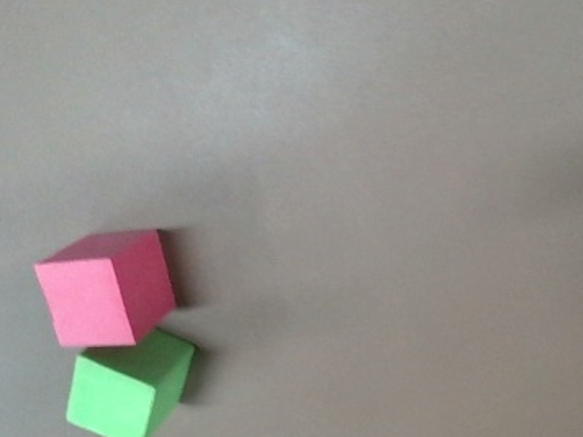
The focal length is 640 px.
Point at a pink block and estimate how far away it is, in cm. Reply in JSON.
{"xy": [105, 283], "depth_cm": 40.3}
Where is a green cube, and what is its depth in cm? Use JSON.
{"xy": [126, 390], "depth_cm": 43.1}
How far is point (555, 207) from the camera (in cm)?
38.1
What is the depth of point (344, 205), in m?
0.410
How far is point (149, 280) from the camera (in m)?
0.436
